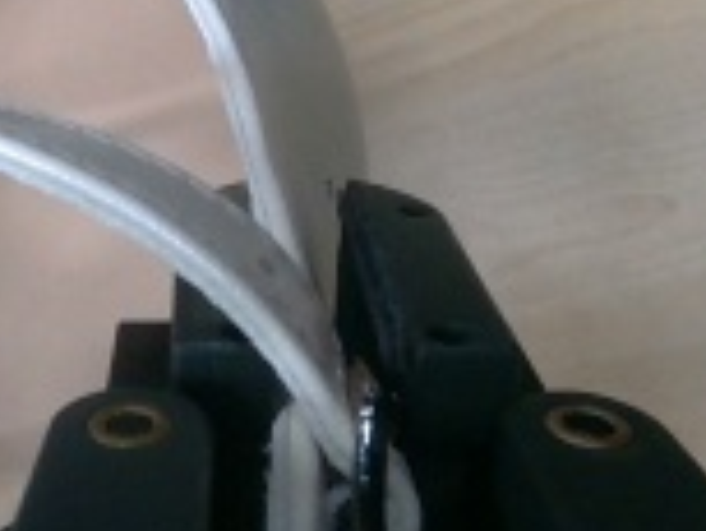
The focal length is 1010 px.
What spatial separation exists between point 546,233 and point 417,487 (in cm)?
20.7

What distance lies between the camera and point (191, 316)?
8.5 cm

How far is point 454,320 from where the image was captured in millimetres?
82

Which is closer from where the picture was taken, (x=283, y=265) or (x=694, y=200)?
(x=283, y=265)

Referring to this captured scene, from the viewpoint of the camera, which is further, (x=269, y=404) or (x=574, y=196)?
(x=574, y=196)

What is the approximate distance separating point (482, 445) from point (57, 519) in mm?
33

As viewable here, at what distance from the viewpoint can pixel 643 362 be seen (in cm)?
26.2

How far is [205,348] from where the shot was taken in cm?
8.3

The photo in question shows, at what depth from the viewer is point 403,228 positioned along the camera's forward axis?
0.097 meters

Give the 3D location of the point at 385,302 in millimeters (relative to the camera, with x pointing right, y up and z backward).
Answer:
(2, -3, -86)

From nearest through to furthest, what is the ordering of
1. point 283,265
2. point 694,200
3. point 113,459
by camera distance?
point 113,459
point 283,265
point 694,200

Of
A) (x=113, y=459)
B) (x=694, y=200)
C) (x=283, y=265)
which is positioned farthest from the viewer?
(x=694, y=200)

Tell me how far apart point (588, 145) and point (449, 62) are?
0.050 m

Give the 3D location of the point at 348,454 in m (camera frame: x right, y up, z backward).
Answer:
(-0.001, -0.015, -0.082)

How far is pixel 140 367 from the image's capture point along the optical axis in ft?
0.286

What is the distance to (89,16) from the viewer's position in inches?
6.21

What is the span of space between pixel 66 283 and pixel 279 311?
78mm

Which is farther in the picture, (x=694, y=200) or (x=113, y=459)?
(x=694, y=200)

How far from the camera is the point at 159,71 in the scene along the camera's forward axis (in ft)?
0.512

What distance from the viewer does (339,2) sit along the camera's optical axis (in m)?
0.326

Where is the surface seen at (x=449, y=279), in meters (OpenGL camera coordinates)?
(0.008, -0.001, -0.089)

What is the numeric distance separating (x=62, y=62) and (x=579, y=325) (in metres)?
0.160

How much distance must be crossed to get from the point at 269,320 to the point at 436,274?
0.053ft
